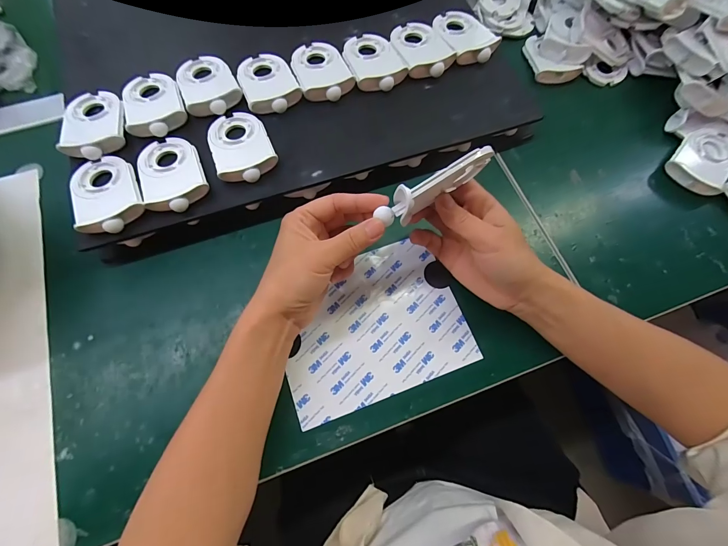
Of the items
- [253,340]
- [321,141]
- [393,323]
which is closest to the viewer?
[253,340]

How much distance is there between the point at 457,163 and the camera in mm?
233

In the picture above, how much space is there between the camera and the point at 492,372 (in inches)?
12.12

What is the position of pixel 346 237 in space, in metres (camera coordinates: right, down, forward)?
(-0.013, -0.027, 0.255)

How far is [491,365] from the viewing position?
31.0cm

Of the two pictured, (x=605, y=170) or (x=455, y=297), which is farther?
(x=605, y=170)

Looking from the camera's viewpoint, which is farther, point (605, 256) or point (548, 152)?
point (548, 152)

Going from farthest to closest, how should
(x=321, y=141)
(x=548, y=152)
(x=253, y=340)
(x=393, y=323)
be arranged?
1. (x=548, y=152)
2. (x=321, y=141)
3. (x=393, y=323)
4. (x=253, y=340)

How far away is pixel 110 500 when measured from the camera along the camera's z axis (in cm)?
27.1

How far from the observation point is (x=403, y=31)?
1.339ft

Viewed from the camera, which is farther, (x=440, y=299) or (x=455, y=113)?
(x=455, y=113)

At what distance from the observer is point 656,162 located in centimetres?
39.8

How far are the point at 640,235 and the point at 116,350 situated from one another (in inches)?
21.43

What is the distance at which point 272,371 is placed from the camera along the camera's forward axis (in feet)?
0.863

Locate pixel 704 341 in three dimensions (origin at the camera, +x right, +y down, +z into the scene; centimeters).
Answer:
(95.9, 19.2, 94.7)

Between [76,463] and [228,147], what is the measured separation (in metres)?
0.309

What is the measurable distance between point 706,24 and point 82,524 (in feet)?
2.613

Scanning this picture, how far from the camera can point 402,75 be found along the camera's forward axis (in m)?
0.376

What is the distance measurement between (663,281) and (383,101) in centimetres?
35.0

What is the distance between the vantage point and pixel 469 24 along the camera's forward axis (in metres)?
0.412

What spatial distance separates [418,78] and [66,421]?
0.483 meters

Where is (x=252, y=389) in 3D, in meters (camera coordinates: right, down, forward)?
(-0.083, 0.086, 0.249)

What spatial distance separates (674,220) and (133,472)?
586mm
